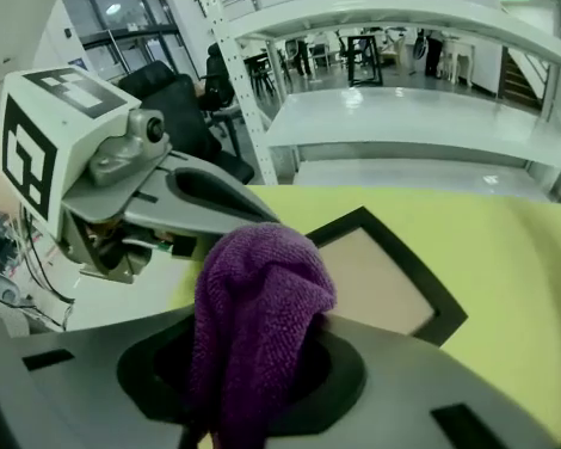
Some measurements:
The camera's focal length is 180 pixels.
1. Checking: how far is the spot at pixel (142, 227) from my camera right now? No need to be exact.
about 9cm
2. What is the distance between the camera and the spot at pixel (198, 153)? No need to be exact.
about 105cm
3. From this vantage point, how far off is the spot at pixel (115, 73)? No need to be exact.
about 204cm
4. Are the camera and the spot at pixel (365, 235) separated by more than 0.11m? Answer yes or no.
yes
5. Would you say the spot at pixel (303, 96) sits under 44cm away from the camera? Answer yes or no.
no
